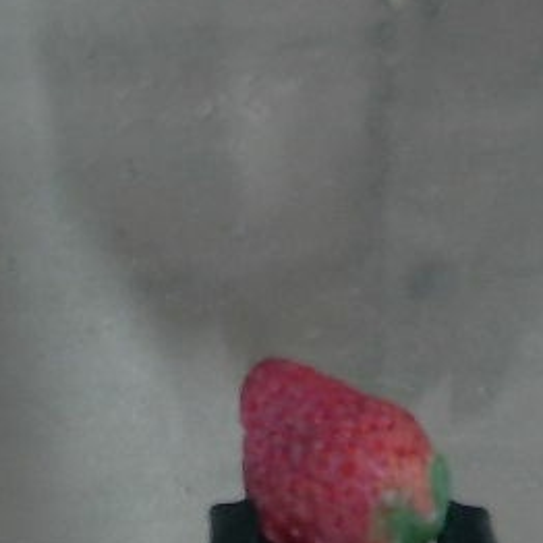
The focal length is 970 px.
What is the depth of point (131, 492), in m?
0.18
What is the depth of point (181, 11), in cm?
14.8
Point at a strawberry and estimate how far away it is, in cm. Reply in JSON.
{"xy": [347, 481], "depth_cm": 14.1}
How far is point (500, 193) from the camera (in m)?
0.17
